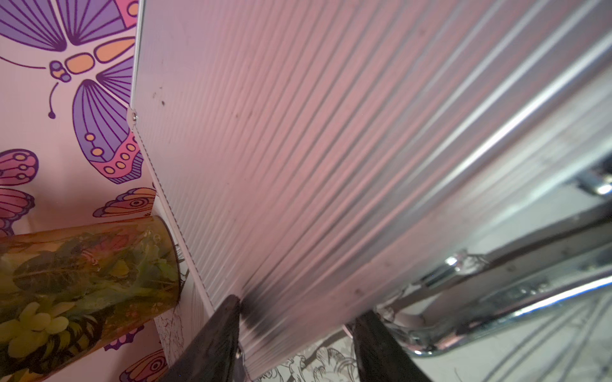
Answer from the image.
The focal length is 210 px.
Test item: indicate whether the amber vase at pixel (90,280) is located left or right of the gripper. Answer in a sentence.
Answer: With respect to the fingers, the amber vase is located on the left.
Could you estimate how far the amber vase is from the camera? Roughly is fine. Answer in a sentence.
Answer: Along the camera's viewing axis, the amber vase is 263 mm out.
